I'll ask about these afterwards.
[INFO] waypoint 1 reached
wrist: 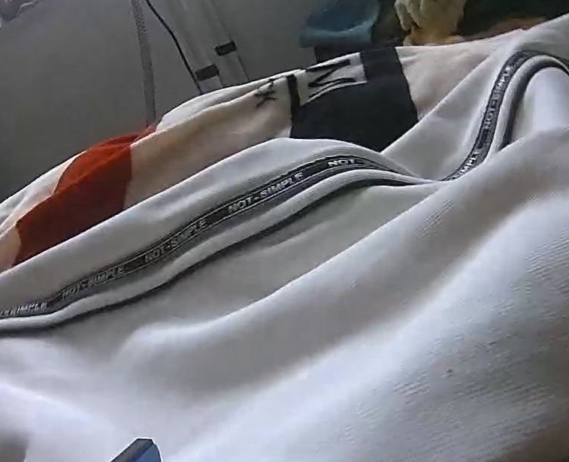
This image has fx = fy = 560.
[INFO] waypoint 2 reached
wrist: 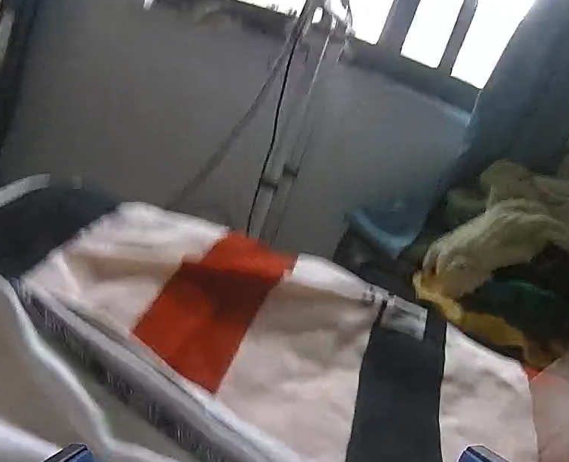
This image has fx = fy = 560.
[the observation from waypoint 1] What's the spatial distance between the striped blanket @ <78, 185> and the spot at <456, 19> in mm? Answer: I get 854 mm.
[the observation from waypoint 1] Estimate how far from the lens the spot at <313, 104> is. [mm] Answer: 417 mm from the camera.
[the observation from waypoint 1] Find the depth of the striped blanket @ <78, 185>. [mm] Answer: The depth is 392 mm.
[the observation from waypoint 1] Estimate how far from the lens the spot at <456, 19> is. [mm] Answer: Approximately 993 mm.
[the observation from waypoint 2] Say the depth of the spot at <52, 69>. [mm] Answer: Depth: 1682 mm.
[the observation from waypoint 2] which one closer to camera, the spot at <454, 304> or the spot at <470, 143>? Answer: The closer one is the spot at <454, 304>.
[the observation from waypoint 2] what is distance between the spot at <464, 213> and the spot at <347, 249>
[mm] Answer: Straight line: 335 mm.
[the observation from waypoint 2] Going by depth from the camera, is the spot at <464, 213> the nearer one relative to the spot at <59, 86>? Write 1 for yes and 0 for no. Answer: 1
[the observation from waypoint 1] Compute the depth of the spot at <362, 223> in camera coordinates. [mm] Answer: About 263 mm from the camera.
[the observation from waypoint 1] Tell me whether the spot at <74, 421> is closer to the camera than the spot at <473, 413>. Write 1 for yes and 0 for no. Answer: 0
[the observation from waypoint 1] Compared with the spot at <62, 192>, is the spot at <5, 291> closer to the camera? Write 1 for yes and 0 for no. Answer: 1
